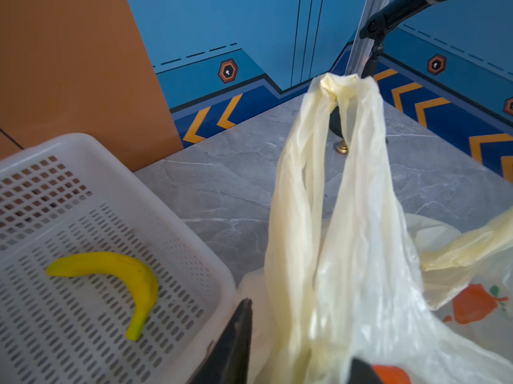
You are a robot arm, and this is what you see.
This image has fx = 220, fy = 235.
- Which one, the white basket at pixel (68, 203) or the Chinese-lettered plastic bag at pixel (343, 307), is closer to the gripper's fingertips?
- the Chinese-lettered plastic bag
- In the image, should the white basket at pixel (68, 203) move up or down to reach the banana at pixel (106, 263)?
- down
- Which way along the image's horizontal axis does the Chinese-lettered plastic bag at pixel (343, 307) need to go to meet the banana at pixel (106, 263)? Reply with left or right.
- left
- hey, quick one: if someone slid the Chinese-lettered plastic bag at pixel (343, 307) over to the banana at pixel (106, 263), would it be getting closer to the camera or farther from it?
- farther
